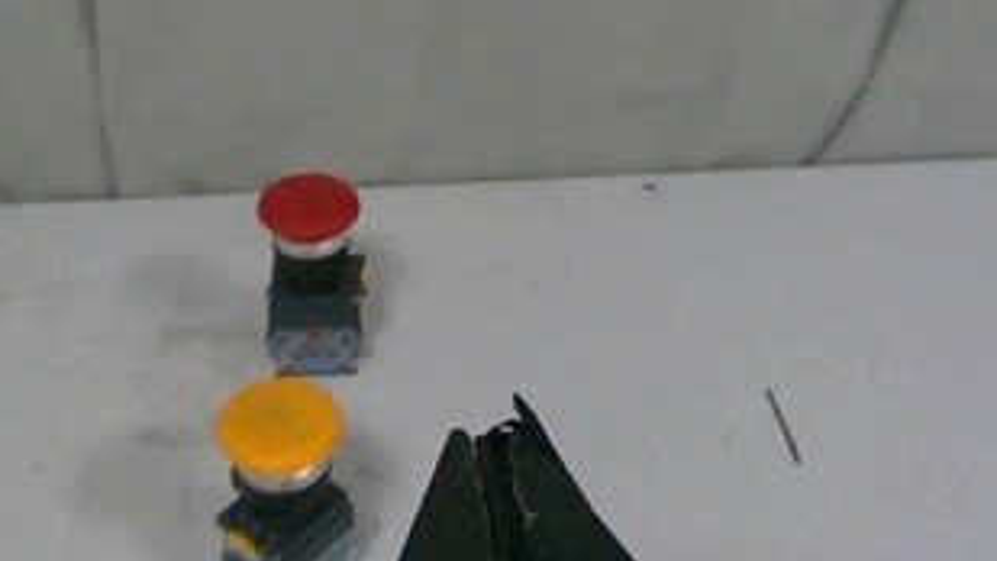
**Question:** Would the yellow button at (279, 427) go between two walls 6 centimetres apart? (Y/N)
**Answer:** Y

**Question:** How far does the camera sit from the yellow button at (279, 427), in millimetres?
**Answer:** About 381 millimetres.

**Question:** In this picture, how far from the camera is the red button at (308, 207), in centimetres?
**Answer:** Depth: 47.2 centimetres.

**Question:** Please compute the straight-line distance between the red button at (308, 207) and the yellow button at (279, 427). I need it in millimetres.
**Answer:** Approximately 111 millimetres.

